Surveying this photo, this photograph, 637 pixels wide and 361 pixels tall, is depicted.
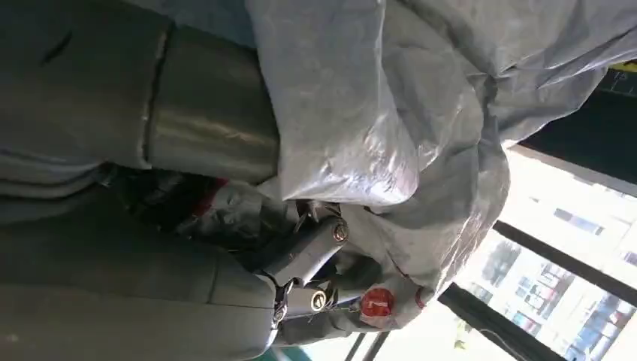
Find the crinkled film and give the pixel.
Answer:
(390, 113)

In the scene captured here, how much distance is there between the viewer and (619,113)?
0.191 meters

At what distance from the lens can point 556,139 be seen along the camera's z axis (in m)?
0.206

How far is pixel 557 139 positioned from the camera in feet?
0.675

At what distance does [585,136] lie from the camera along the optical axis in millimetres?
198

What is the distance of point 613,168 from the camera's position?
0.187 m

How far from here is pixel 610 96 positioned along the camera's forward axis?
19.6 centimetres

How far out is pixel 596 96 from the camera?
199mm
